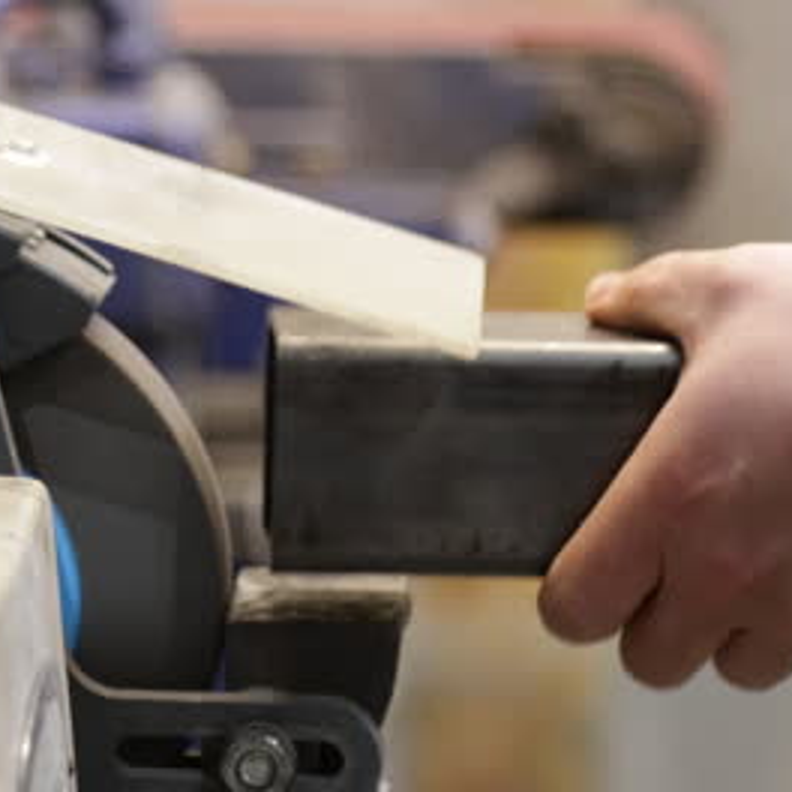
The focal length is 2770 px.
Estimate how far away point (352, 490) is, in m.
0.65
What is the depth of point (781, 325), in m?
0.65
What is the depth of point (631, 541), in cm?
65.1
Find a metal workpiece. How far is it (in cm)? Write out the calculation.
Pixel: (448, 442)
Endpoints: (268, 472), (667, 397)
Apparent span = √((667 − 268)² + (472 − 397)²) = 406 px
Real span ≈ 9.5 cm
Distance from the camera = focal length × real span / apparent span = 2770 × 9.5 / 406 = 64.8 cm
